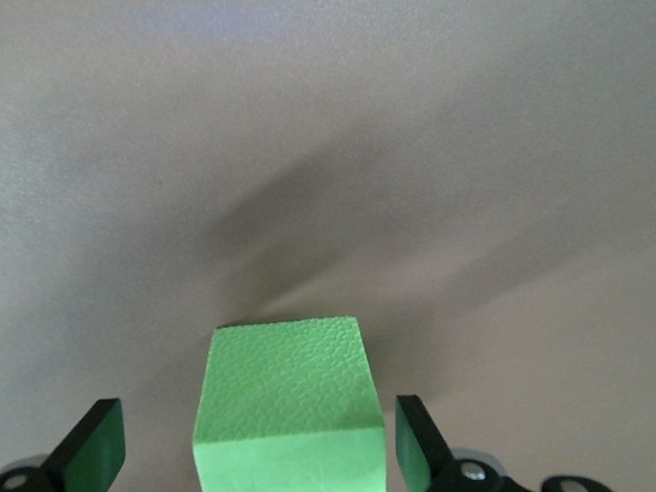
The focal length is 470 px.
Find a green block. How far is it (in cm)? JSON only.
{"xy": [290, 435], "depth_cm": 13.7}
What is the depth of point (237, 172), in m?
0.170
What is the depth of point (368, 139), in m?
0.166
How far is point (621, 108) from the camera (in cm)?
16.4
